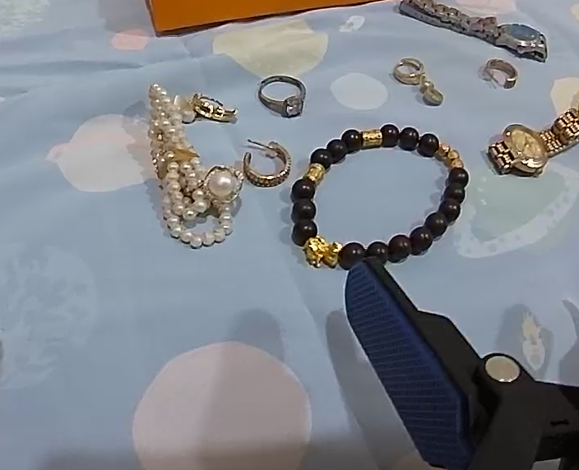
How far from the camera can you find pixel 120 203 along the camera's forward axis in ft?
0.56

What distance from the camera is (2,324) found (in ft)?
0.45

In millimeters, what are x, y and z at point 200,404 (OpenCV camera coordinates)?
(-22, 48, 134)

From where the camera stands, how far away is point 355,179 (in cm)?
18.4

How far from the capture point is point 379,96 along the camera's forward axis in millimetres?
210

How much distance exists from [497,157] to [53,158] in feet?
0.58

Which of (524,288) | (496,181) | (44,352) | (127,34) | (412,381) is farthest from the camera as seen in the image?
(127,34)

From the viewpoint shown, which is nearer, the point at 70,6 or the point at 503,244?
the point at 503,244

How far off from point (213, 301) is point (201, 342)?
0.046 ft

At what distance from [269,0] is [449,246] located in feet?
0.50

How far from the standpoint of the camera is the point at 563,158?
197mm

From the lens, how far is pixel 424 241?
0.17 m

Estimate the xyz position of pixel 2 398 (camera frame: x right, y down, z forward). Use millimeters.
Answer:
(-78, 52, 125)

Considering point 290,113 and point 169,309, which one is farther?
point 290,113

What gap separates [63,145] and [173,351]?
98 millimetres

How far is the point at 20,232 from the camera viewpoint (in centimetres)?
15.8

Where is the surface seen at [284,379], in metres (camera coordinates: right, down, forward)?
(0.000, 0.041, 0.141)

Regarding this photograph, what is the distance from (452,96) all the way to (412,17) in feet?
0.21

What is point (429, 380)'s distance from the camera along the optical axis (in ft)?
0.29

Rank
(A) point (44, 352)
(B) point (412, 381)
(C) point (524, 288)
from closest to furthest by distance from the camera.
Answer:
(B) point (412, 381), (A) point (44, 352), (C) point (524, 288)

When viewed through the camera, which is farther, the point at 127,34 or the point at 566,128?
the point at 127,34

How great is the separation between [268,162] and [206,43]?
8.0 cm

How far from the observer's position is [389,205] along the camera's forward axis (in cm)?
17.8
